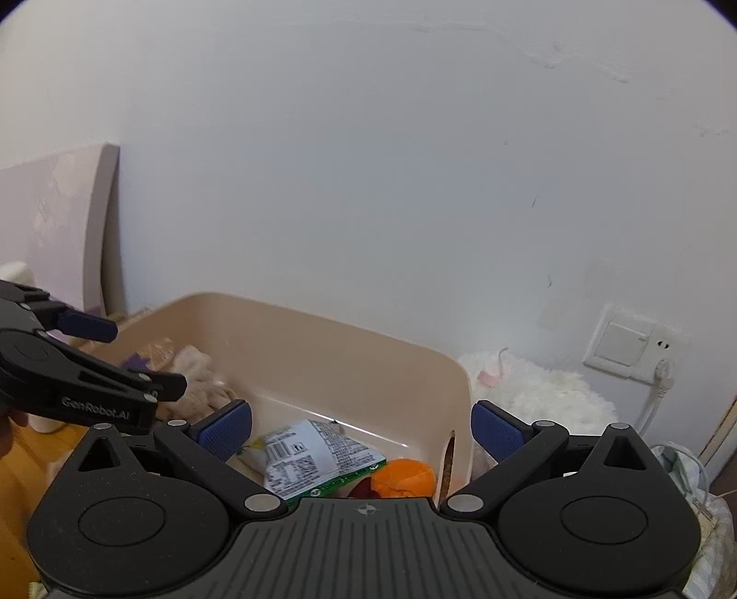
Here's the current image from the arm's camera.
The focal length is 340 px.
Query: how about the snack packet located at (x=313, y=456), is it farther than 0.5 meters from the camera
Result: no
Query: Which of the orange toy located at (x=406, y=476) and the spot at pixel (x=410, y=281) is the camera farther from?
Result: the spot at pixel (x=410, y=281)
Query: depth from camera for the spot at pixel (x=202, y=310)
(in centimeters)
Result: 34.4 centimeters
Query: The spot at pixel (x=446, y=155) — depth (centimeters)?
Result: 34.6 centimeters
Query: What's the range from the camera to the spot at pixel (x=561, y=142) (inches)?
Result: 12.0 inches
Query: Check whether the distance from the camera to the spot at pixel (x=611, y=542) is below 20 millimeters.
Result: no
